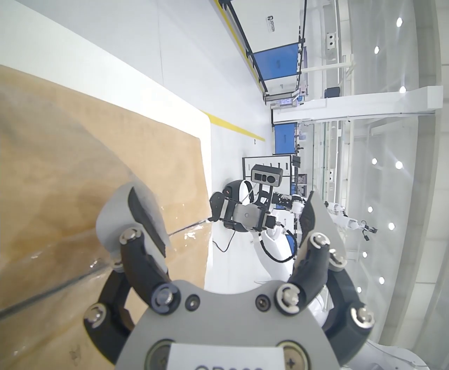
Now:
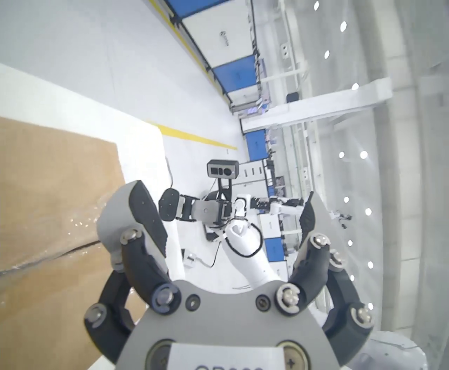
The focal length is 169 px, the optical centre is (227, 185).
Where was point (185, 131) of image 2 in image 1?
[218, 117]
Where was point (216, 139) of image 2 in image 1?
[246, 128]
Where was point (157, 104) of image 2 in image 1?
[195, 88]
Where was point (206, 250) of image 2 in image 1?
[222, 235]
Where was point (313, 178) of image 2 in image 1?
[339, 181]
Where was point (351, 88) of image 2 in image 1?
[398, 90]
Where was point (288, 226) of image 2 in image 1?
hidden
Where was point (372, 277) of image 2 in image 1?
[380, 292]
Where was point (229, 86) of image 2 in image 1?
[267, 73]
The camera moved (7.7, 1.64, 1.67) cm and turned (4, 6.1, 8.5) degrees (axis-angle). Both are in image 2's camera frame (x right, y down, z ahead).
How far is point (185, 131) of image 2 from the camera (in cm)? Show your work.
Same point in image 1: (218, 117)
Lens distortion: small
With the camera's turn undone = (218, 117) rotated by (-4, -6.1, -8.5) degrees = (191, 133)
Shift in x = 191 − 185 = 6 px, too small to triangulate
Estimated depth ≈ 217.7 cm
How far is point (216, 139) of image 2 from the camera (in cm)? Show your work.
Same point in image 1: (246, 128)
Lens distortion: small
With the camera's turn undone = (246, 128) rotated by (-4, -6.1, -8.5) degrees = (220, 140)
Shift in x = 220 − 216 = 4 px, too small to triangulate
Estimated depth ≈ 340.6 cm
